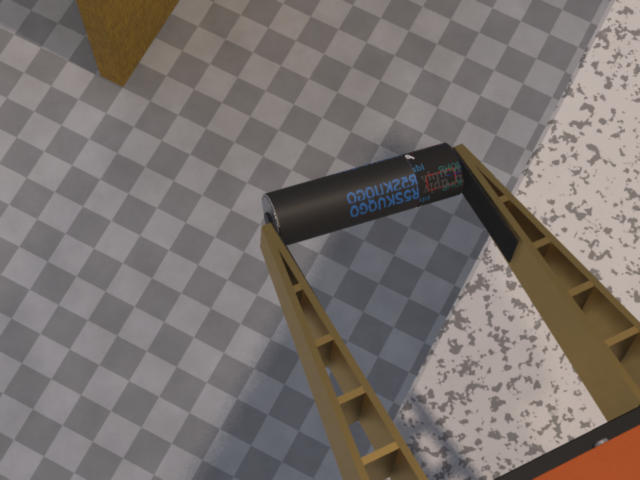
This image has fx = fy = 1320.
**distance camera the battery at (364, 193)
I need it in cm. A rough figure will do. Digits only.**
43

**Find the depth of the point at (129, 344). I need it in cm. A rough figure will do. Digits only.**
145

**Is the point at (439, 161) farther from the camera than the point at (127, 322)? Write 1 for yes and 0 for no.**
0

